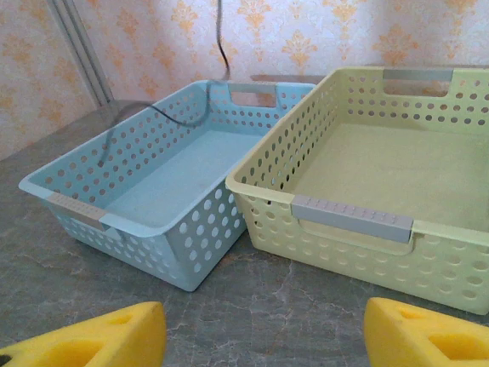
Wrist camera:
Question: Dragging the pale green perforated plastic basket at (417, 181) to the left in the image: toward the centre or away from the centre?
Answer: toward the centre

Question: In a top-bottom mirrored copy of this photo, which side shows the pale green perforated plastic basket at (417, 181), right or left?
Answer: right

